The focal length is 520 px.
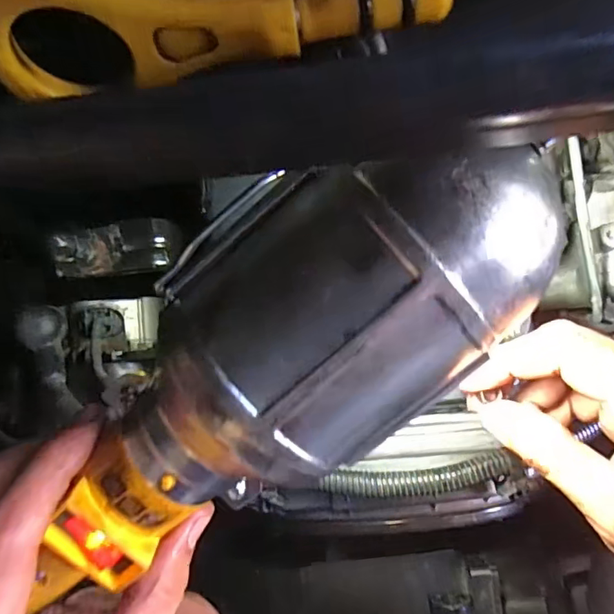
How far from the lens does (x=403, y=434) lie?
0.310m

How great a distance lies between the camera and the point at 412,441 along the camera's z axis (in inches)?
12.14

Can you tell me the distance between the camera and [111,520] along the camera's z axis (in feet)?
0.575

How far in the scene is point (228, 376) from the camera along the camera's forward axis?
0.146 meters

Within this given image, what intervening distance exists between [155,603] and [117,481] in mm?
50

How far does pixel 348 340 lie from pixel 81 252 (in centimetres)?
24.1

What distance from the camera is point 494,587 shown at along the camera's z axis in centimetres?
33.7

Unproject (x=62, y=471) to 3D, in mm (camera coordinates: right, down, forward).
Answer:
(-80, 54, 173)

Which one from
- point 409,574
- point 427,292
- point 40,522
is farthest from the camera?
point 409,574

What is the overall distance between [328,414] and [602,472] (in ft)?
0.415

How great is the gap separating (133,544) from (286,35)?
0.535 feet

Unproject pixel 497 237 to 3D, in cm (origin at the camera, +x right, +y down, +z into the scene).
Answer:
(5.7, -2.0, 15.3)

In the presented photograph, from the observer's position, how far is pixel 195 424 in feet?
0.503

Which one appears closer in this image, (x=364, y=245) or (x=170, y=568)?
(x=364, y=245)

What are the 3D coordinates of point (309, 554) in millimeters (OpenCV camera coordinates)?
(2, 189, 398)

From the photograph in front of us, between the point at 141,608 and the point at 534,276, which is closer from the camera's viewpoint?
the point at 534,276

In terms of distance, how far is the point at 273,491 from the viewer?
30.3 cm

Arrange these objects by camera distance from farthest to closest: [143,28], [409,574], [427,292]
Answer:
[409,574], [427,292], [143,28]

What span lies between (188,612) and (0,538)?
0.534 ft

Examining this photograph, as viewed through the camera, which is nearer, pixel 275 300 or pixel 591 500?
pixel 275 300

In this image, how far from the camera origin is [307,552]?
397 millimetres

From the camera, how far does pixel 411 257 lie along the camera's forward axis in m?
0.135
